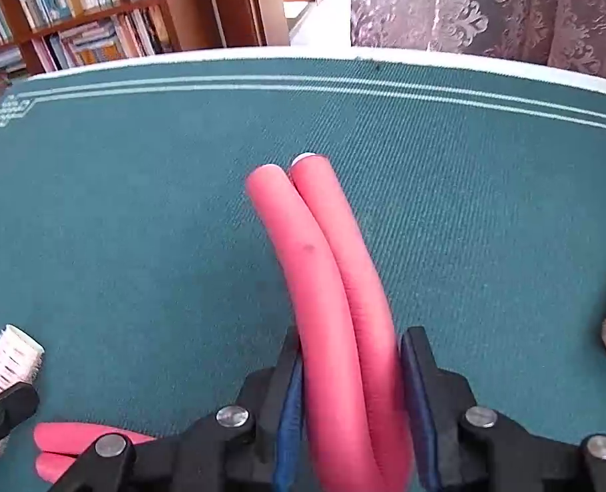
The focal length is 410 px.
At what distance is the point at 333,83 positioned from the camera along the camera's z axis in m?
0.267

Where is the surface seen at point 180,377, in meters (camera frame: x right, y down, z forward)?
(-0.057, 0.059, 0.174)

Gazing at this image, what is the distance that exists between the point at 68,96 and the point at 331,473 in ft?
1.327

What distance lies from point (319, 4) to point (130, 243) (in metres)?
2.497

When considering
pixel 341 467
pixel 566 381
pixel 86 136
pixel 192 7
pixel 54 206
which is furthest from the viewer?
pixel 192 7

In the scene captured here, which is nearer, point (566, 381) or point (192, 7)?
point (566, 381)

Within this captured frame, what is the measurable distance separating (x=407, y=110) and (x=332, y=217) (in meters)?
0.147

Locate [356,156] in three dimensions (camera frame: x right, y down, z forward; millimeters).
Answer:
(30, -50, 225)

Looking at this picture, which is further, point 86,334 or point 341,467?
point 86,334

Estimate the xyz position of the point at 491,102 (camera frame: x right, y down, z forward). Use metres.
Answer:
(0.120, -0.094, 0.234)

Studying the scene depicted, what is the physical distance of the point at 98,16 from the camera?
1.108 m

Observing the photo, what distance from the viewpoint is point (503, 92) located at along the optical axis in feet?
0.778

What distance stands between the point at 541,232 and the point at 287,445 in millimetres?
164

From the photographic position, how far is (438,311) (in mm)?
168

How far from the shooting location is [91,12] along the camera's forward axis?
1.102 metres

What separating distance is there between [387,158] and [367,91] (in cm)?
6.5

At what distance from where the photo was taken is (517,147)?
0.210m

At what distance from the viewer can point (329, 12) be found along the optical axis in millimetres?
2119

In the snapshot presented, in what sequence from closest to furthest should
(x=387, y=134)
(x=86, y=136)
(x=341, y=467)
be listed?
(x=341, y=467) → (x=387, y=134) → (x=86, y=136)

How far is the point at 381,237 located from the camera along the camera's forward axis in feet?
0.636

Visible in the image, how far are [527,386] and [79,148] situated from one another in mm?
335

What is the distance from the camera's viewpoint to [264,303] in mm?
187

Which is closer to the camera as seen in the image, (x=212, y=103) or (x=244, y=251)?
(x=244, y=251)
